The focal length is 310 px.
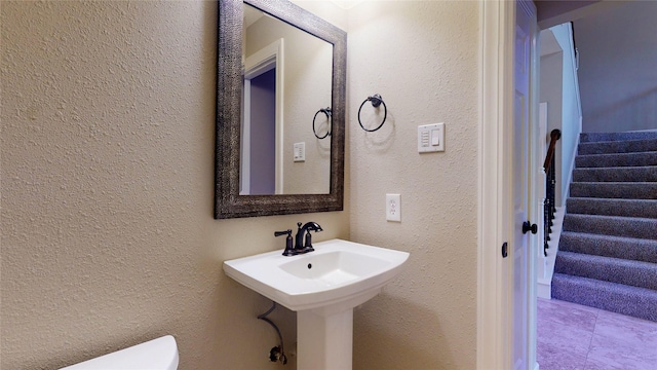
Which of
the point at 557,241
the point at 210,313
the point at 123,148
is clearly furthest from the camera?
the point at 557,241

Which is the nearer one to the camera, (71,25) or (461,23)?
(71,25)

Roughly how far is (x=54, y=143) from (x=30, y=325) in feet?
1.50

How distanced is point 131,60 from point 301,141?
704 millimetres

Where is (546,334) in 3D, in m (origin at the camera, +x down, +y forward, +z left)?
(1.06, 2.19, -1.55)

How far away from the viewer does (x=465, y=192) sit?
3.92 ft

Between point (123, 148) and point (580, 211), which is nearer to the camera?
point (123, 148)

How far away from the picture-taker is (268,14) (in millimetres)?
1244

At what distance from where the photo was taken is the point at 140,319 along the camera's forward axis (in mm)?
933

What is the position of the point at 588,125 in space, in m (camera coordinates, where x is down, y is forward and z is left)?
(-0.92, 4.82, -4.08)

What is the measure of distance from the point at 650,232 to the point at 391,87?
10.5 ft

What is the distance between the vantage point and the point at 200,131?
1.07 metres

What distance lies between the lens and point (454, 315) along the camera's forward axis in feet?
4.02

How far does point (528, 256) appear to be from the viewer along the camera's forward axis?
1551 millimetres

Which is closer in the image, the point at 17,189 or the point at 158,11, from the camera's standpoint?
the point at 17,189

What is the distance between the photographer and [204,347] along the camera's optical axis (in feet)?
3.55

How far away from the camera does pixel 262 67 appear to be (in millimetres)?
1275

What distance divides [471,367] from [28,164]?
5.10 ft

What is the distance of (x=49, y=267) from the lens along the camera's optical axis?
787mm

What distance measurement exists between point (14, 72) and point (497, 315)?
5.27ft

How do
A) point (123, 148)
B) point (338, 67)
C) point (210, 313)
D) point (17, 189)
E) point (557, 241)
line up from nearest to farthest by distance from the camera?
point (17, 189) → point (123, 148) → point (210, 313) → point (338, 67) → point (557, 241)

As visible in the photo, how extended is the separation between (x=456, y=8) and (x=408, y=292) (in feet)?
3.93

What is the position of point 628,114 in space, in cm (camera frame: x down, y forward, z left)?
(-104, 454, -444)
